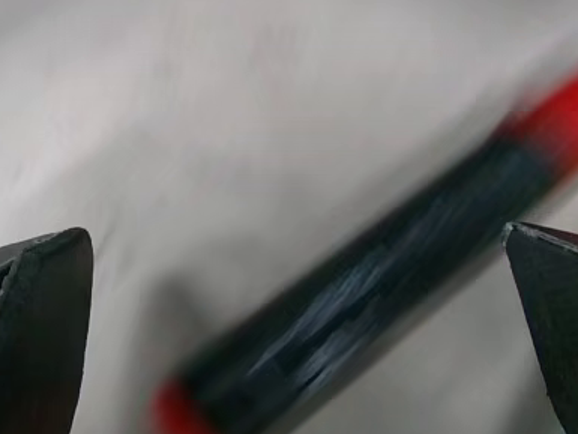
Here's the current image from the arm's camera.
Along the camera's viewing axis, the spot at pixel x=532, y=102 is fifteen centimetres out.
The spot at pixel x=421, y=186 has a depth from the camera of thirteen centimetres.
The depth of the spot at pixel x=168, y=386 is eleven centimetres.
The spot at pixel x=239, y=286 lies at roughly thirteen centimetres from the camera.
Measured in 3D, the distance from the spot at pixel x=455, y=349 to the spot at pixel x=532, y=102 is six centimetres.
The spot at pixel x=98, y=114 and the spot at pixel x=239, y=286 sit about six centimetres from each other.
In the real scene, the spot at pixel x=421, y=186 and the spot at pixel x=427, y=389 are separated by four centimetres, point to point.
